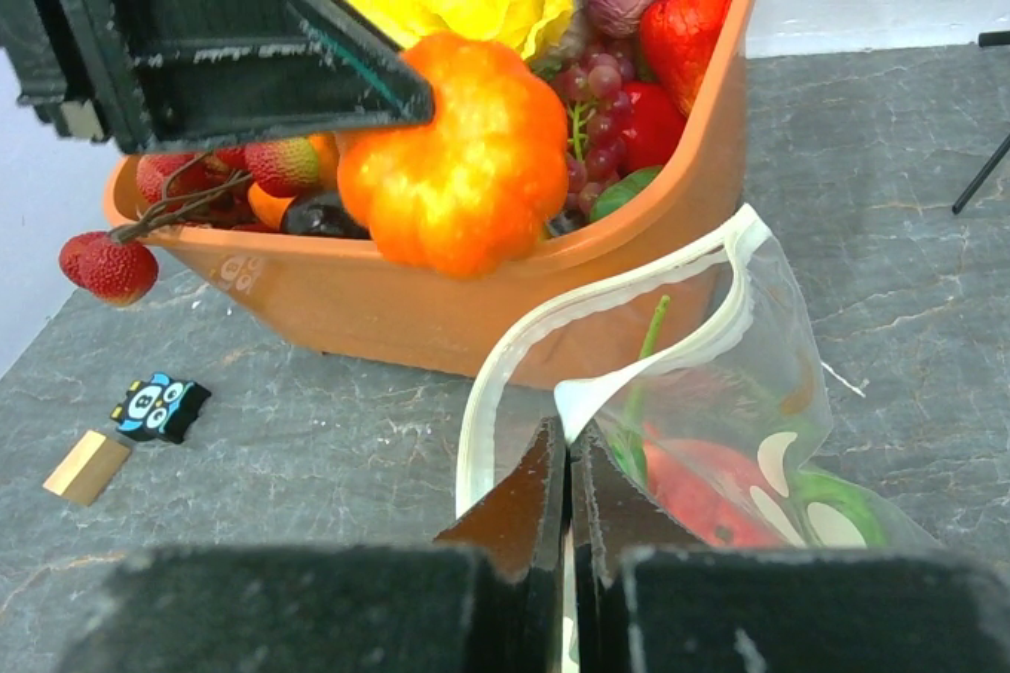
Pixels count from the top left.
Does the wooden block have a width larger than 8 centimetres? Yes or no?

No.

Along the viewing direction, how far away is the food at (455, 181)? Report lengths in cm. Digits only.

20.4

